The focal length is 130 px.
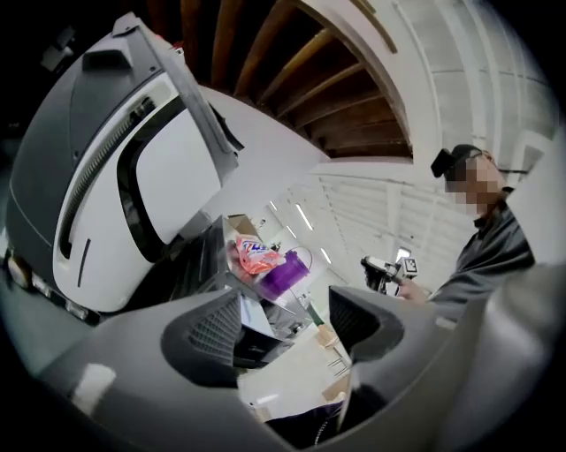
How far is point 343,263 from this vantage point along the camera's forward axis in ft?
17.09

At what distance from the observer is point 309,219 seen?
4.72m

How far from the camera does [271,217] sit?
6399mm

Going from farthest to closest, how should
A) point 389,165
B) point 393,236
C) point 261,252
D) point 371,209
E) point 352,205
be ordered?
point 352,205
point 371,209
point 393,236
point 389,165
point 261,252

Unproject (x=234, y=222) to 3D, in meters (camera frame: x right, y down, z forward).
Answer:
(-0.445, -0.014, 1.153)

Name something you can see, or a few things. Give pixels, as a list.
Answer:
- drawer (248, 314)

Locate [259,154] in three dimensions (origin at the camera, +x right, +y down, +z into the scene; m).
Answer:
(-0.295, -0.840, 1.462)

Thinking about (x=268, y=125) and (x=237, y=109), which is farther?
(x=268, y=125)

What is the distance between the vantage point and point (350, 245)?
11.987 ft

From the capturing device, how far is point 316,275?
6.68m

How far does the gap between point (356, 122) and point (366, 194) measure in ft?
4.25

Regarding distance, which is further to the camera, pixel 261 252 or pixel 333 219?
pixel 333 219

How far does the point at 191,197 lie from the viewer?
339 millimetres

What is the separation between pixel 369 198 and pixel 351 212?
2.182 feet

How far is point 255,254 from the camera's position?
0.47 m

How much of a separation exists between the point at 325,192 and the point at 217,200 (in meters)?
2.26

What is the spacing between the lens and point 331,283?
613.7cm

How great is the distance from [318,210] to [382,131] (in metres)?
2.87
